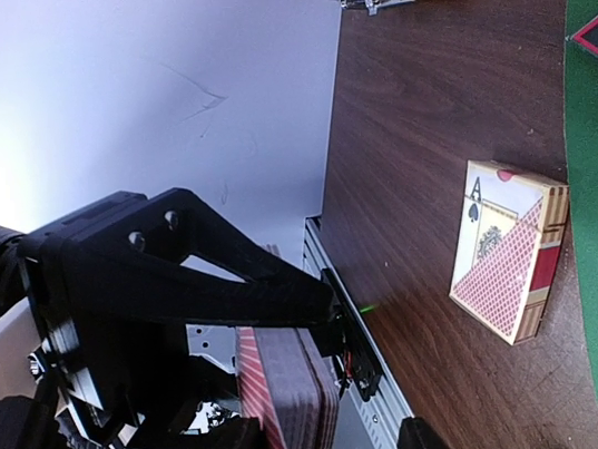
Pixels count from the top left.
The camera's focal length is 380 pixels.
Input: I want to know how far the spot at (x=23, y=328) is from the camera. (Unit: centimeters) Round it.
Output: 11
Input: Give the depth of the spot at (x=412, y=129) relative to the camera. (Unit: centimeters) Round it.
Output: 30
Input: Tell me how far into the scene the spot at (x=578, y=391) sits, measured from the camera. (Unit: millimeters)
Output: 147
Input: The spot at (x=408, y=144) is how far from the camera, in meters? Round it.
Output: 0.31
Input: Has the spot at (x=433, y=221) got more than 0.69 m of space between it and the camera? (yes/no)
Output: No
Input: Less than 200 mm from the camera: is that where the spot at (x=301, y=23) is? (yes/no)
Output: No
